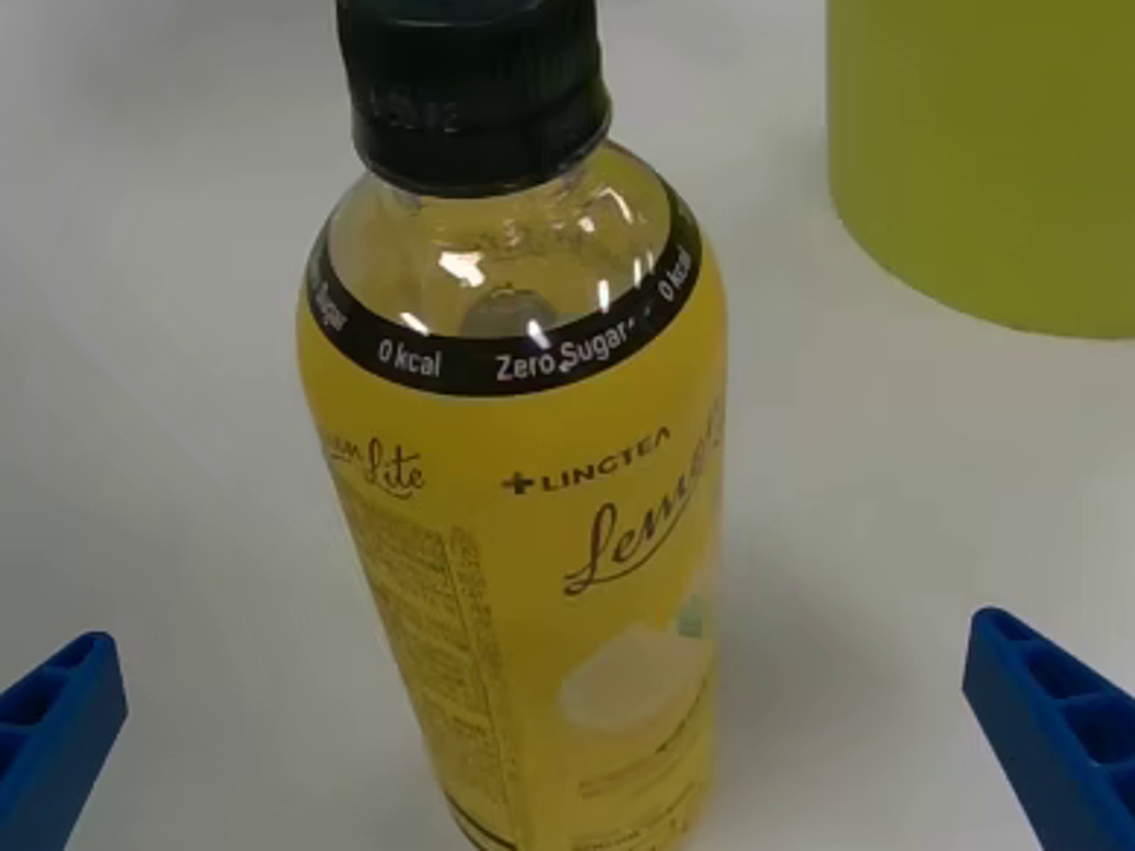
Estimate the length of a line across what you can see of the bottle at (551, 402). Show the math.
Real size ≈ 5.8 cm
Endpoints: (308, 402), (724, 402)
Apparent size = 724 - 308 = 416 px
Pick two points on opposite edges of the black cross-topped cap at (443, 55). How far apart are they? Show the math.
Real size ≈ 2.9 cm
Endpoints: (347, 69), (596, 34)
Apparent size = √((596 - 347)² + (69 - 34)²) = 251 px
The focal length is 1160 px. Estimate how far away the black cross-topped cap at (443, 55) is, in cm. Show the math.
Depth = focal length × real size / apparent size = 1160 × 2.9 / 251 = 13.4 cm
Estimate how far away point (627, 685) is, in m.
0.189
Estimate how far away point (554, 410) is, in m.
0.143
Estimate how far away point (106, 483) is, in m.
0.348
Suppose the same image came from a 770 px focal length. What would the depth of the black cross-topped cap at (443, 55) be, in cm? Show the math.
Depth = focal length × real size / apparent size = 770 × 2.9 / 251 = 8.9 cm
